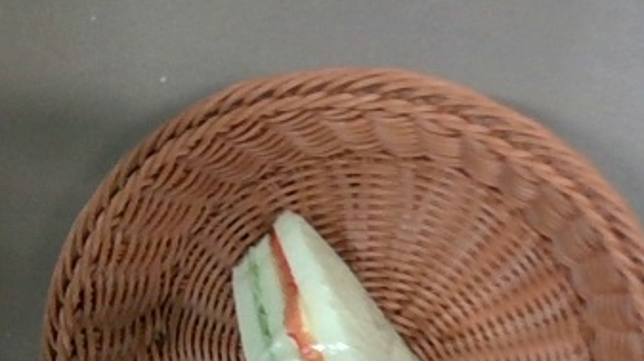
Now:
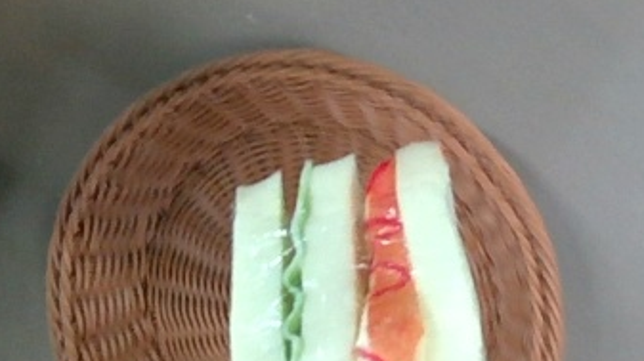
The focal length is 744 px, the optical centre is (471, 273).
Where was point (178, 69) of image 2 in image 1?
[107, 170]
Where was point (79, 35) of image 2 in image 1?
out of view
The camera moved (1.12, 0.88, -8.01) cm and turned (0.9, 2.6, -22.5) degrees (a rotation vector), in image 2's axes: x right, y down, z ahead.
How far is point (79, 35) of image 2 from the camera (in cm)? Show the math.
Match in image 1: out of view, so can't triangulate
Depth by eye: about 44.0 cm
